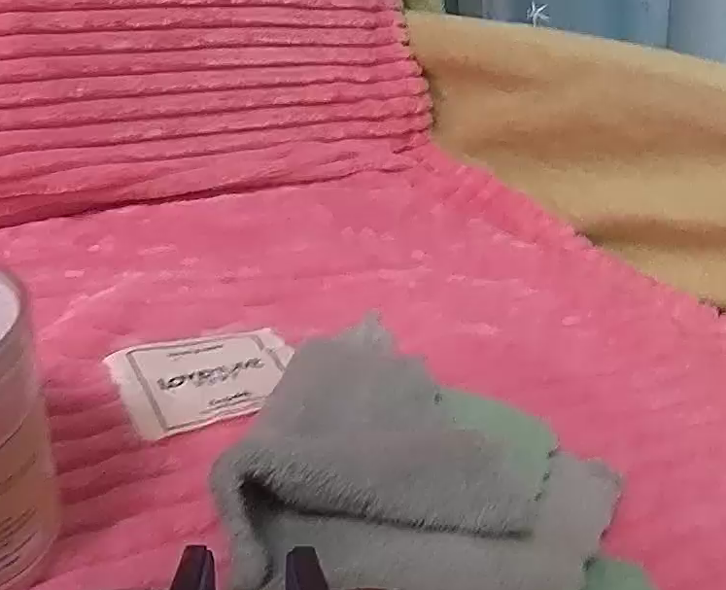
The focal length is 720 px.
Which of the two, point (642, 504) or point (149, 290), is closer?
point (642, 504)

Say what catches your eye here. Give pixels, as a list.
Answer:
- fluffy grey cloth (395, 501)

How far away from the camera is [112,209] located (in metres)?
0.517

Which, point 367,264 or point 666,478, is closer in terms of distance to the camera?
point 666,478

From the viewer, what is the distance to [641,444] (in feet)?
0.951

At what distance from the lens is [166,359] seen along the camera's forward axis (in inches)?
12.91

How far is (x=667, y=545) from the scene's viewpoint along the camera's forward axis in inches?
9.29

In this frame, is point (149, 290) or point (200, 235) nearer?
point (149, 290)

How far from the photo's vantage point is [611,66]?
1.612 feet

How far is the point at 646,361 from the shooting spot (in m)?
0.361

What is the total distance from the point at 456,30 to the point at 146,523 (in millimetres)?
544

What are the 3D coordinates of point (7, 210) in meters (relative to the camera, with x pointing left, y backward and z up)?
(0.249, -0.472, 0.067)

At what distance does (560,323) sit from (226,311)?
181 millimetres

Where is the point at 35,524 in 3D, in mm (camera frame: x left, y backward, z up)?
(99, -195, -68)

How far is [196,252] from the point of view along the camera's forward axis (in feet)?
1.465

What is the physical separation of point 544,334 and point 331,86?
0.341 meters

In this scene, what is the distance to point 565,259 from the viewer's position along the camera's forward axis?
19.24 inches

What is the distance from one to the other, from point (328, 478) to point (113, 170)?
38.4 centimetres
